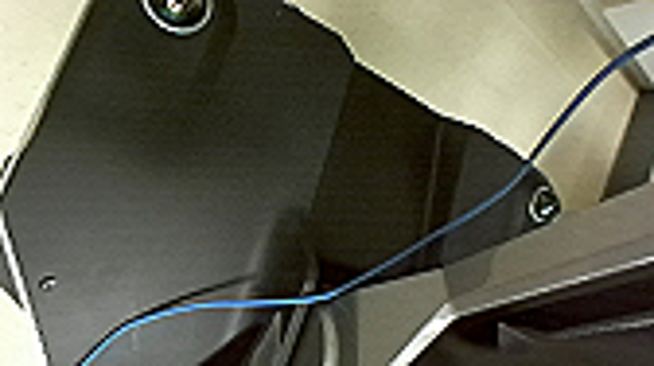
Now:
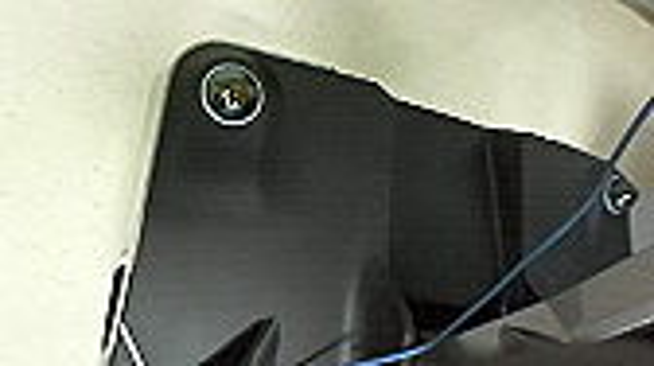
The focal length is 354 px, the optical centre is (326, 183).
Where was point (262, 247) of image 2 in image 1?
[178, 169]
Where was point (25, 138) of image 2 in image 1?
out of view
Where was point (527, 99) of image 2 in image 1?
[489, 107]
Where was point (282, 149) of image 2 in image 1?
[221, 73]
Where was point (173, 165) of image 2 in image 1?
[91, 56]
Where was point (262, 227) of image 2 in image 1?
[182, 149]
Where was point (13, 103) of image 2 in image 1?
out of view
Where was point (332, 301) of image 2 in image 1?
[242, 240]
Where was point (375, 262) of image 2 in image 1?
[295, 212]
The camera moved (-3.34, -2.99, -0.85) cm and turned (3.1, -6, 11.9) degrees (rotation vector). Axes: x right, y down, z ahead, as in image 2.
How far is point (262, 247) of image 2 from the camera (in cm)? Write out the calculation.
Same point in image 1: (178, 169)
Lens distortion: small
Without the rotation = (178, 169) rotated by (-3.1, 6, -11.9) degrees = (222, 214)
Parallax in x = 222 - 262 = -40 px
Pixels from centre = 222 - 326 = -104 px
Depth = (focal length * move right - pixels from centre * move ahead) / parallax = (354 * (-3.34) - (-104) * (-0.85)) / (-40) = (-1182.36 - 88.4) / (-40) = -1270.76 / (-40) = 31.8 cm
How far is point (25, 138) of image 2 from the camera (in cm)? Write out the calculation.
Same point in image 1: out of view, so can't triangulate
Depth by eye: about 50.0 cm
